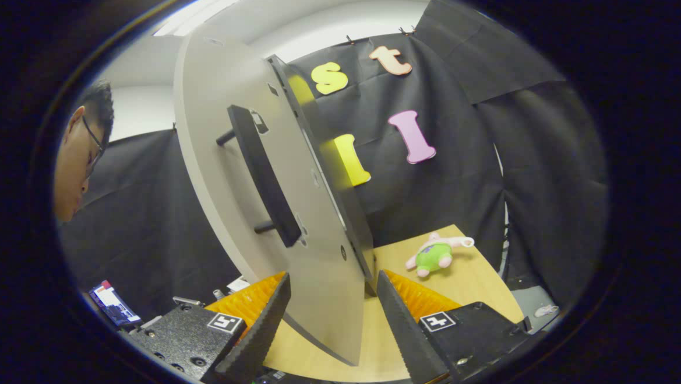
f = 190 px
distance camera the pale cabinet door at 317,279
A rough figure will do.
~0.21 m.
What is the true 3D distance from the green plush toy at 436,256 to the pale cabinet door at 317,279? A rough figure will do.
~0.40 m.
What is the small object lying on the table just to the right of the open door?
A green and pink soft toy.
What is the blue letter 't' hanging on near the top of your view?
It's orange-pink, not blue, and hangs on a black curtain.
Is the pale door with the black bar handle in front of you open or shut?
The door is standing open.
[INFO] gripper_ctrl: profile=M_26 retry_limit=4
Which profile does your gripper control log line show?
M_26
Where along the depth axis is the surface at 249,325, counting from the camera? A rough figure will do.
~0.06 m.
